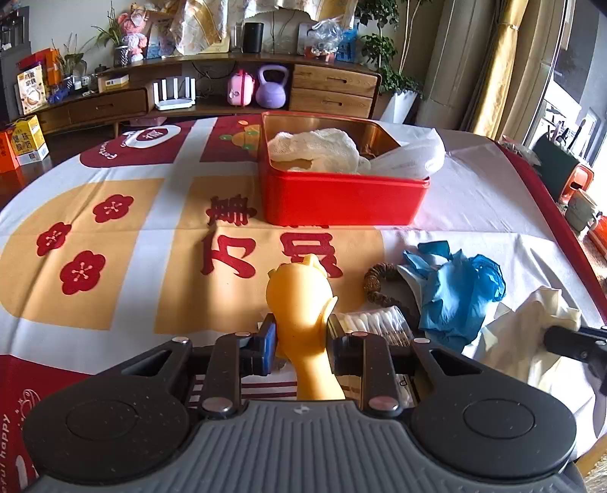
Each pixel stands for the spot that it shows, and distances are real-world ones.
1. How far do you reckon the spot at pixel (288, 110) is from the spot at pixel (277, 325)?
About 63.3 inches apart.
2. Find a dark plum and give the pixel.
This photo doesn't show any dark plum.
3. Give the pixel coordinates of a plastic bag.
(413, 155)
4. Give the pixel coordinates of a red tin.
(341, 200)
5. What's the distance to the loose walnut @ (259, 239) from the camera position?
I don't see a loose walnut.
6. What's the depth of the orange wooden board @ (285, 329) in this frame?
I can't see the orange wooden board here.
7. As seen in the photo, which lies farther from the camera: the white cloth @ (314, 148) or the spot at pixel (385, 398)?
That would be the white cloth @ (314, 148).
